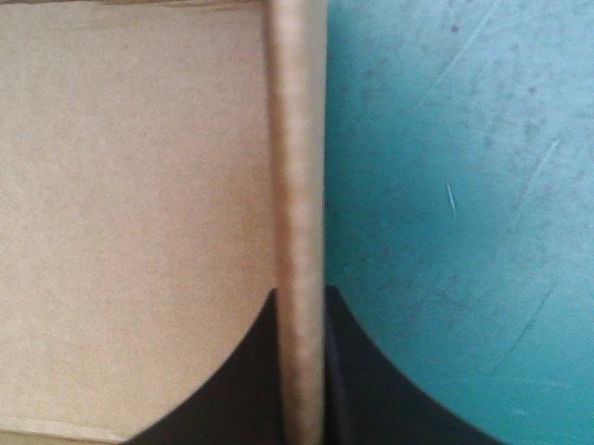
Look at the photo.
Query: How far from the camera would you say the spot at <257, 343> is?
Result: Approximately 9.0 cm
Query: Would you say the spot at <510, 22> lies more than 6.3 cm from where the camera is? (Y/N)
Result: Y
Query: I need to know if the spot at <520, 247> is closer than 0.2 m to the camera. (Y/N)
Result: Y
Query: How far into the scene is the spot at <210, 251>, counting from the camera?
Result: Approximately 17.0 cm
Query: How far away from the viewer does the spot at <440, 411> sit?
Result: Approximately 6.8 cm
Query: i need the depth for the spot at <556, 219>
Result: Approximately 15.4 cm
